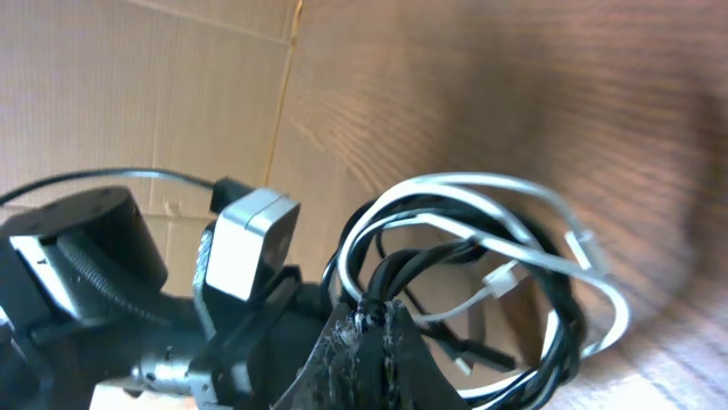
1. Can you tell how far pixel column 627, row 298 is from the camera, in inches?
6.3
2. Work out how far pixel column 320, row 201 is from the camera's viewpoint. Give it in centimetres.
51.0
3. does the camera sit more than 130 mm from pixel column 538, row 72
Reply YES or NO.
YES
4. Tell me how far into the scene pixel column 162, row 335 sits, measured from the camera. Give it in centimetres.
19.3
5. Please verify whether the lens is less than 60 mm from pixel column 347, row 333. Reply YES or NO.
NO
